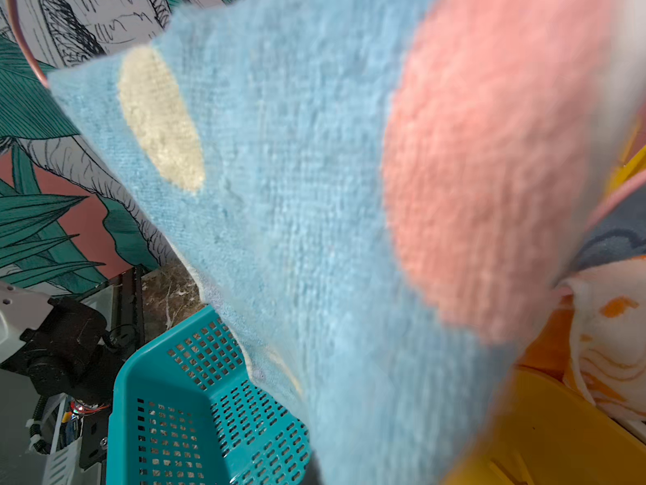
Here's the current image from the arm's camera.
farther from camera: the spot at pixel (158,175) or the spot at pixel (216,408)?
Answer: spot at pixel (216,408)
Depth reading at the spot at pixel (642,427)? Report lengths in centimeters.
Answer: 21.9
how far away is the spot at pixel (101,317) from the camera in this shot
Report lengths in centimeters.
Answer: 40.7
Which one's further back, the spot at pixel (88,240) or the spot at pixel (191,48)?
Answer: spot at pixel (88,240)
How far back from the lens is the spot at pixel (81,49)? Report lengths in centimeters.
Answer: 50.1
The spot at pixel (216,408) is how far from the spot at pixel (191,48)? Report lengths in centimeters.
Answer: 40.8
